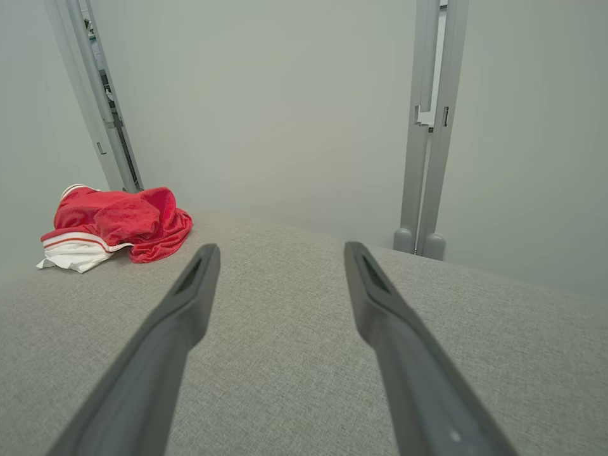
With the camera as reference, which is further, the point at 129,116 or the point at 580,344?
the point at 129,116

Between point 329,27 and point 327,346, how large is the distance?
0.631 metres

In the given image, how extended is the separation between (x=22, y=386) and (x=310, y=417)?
26.6cm

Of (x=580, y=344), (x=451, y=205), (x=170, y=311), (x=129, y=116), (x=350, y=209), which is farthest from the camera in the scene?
(x=129, y=116)

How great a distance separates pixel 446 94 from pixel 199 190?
2.584ft

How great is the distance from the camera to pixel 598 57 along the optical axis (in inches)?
18.84

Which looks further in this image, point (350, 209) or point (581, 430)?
point (350, 209)

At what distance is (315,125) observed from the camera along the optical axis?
0.750 meters

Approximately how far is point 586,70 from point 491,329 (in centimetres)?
46.2

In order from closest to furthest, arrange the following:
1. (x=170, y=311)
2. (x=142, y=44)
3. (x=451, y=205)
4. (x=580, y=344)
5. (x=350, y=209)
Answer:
(x=170, y=311) → (x=580, y=344) → (x=451, y=205) → (x=350, y=209) → (x=142, y=44)

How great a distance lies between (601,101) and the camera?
19.65 inches

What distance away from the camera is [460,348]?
0.893ft

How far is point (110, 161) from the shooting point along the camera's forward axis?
108.0 centimetres

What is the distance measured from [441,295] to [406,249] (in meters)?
0.429

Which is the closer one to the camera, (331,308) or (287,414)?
(287,414)

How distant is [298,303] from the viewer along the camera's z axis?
0.330m

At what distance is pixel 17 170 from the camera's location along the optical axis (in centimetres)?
69.2

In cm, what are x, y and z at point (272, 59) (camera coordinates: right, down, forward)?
(-7.4, -39.7, 72.9)

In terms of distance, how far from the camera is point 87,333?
11.98 inches

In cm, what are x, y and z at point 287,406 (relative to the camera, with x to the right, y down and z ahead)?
(-1.2, 13.2, 22.8)

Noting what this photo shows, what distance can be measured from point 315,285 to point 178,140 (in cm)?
85.5

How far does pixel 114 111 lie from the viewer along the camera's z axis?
108.6cm

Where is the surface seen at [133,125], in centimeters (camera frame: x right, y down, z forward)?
(-62.7, -38.1, 108.5)
